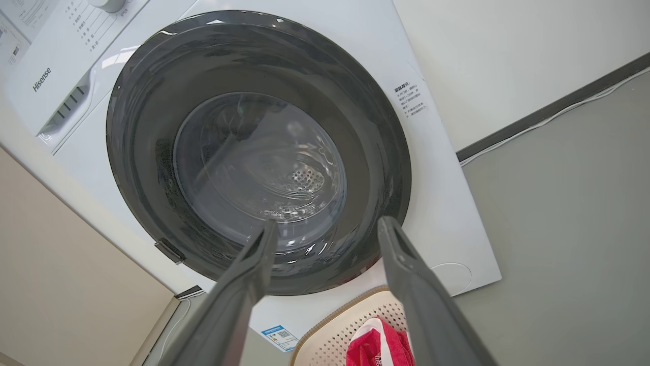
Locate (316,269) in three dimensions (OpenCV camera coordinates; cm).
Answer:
(-1.8, 16.7, 48.4)

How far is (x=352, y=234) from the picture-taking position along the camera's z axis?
44.4 centimetres

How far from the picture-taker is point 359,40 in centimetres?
29.3

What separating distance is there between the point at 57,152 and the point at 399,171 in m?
0.558

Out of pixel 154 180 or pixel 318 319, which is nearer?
pixel 154 180

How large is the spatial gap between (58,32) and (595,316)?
922 mm

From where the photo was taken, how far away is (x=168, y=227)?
0.467 metres

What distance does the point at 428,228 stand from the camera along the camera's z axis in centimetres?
44.7

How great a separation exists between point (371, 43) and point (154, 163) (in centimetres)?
38.0

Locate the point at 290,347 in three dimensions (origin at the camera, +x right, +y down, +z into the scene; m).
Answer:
(-0.095, 0.444, 0.668)

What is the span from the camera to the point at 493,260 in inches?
19.21

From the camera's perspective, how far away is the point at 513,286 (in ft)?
1.696

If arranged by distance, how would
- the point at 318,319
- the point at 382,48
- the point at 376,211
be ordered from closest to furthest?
the point at 382,48
the point at 376,211
the point at 318,319

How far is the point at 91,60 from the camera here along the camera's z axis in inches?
12.27

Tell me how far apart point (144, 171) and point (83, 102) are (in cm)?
12.7

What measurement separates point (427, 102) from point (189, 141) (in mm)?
368

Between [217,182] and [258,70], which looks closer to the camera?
[258,70]

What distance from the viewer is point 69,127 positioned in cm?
36.7

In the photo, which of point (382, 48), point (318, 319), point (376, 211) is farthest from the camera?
point (318, 319)

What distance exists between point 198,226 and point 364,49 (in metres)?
0.430

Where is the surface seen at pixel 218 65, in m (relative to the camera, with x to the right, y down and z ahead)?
(-0.135, -0.149, 0.311)

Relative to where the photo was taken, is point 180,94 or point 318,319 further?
point 318,319

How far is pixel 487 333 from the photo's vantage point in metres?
0.477
